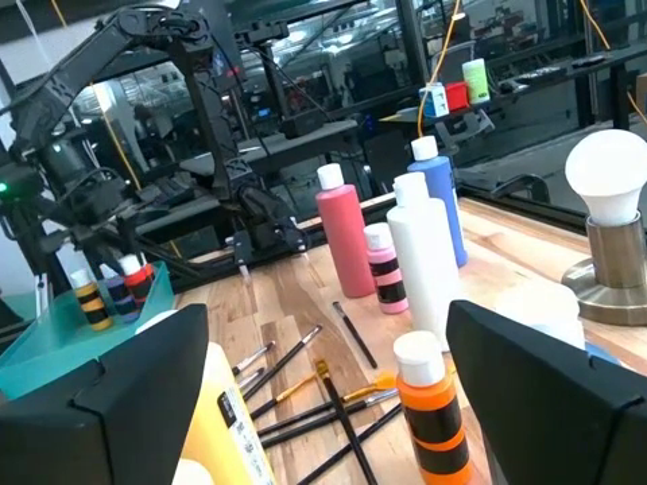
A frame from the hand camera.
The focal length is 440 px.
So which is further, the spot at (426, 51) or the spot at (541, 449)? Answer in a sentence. As for the spot at (426, 51) and the spot at (541, 449), the farther away is the spot at (426, 51).
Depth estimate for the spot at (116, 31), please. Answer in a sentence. The spot at (116, 31) sits 60.0 centimeters from the camera.
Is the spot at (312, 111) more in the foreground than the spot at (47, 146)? no
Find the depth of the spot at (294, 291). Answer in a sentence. The camera sees the spot at (294, 291) at a depth of 62.7 centimeters.
